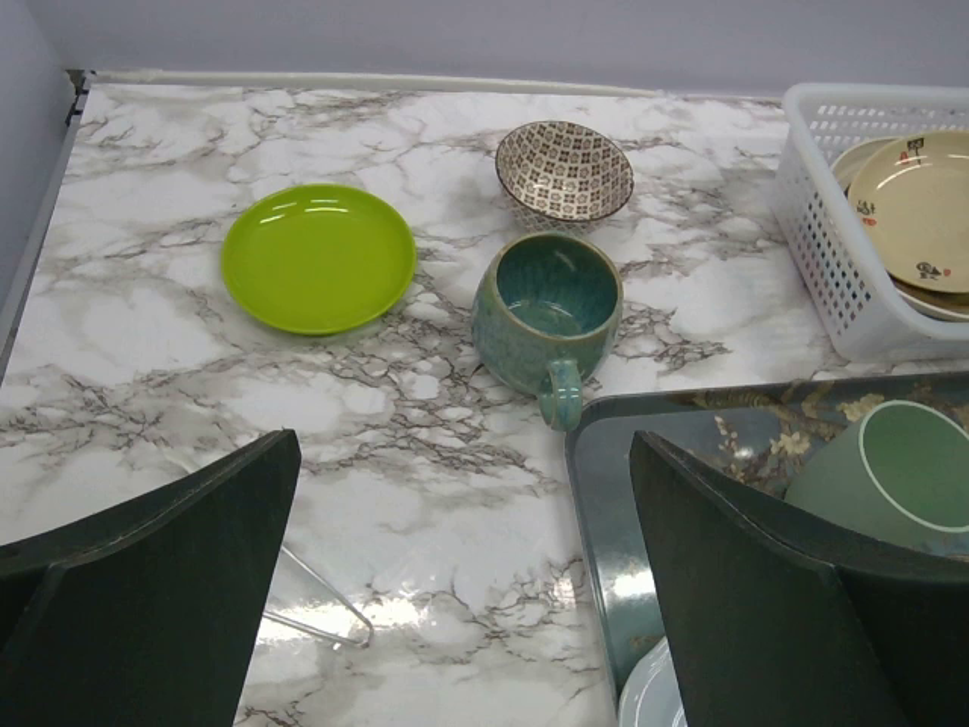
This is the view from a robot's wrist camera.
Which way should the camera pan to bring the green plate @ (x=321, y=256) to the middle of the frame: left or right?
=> left
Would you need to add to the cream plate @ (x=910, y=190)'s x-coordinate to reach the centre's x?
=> no
